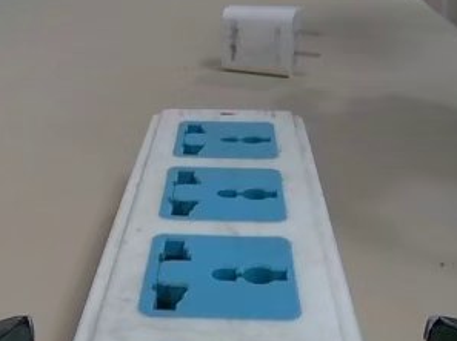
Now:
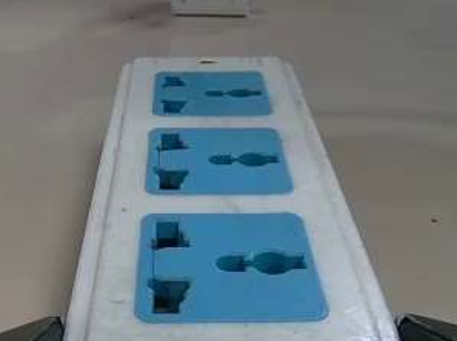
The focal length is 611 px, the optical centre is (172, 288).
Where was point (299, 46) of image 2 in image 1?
[335, 107]
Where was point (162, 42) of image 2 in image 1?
[209, 93]
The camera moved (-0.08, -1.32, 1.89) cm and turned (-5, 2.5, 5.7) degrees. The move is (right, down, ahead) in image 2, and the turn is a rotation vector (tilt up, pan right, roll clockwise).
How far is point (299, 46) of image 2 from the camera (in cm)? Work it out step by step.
Same point in image 1: (335, 107)
Lens distortion: small
With the camera's turn undone = (335, 107) rotated by (5, -2.5, -5.7) degrees = (290, 35)
Parallax in y = 35 − 46 = -11 px
Pixels from centre = 35 − 288 = -253 px
Depth = (focal length × move down − pixels from centre × move ahead) / parallax = (611 × (-1.32) − (-253) × 1.89) / (-11) = (-806.52 − (-478.17)) / (-11) = -328.35 / (-11) = 29.9 cm
